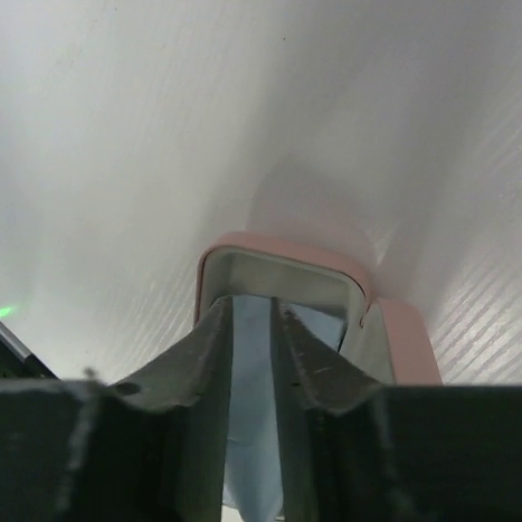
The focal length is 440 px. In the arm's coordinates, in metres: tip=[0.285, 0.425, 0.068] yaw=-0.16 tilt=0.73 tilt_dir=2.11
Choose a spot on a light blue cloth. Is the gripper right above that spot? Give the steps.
Light blue cloth: at (253, 472)
Going straight down, the gripper lands at: (293, 273)
Offset right in the image ≈ -0.015 m
Offset up in the image ≈ -0.107 m
Image right, in the arm's axes = (cos(yaw), sin(yaw)) = (cos(-0.16), sin(-0.16)) = (0.987, -0.159)
Image up, in the arm's axes = (-sin(yaw), cos(yaw)) = (0.159, 0.987)
Move = offset right * image right + offset up * image up = -0.015 * (0.987, -0.159) + (-0.107) * (0.159, 0.987) = (-0.032, -0.103) m
New position = tip + move = (0.285, 0.425) + (-0.032, -0.103) = (0.253, 0.322) m
Length of the move = sqrt((-0.032)^2 + (-0.103)^2) = 0.108 m
Lined up (within 0.02 m)? 0.108 >= 0.02, so no
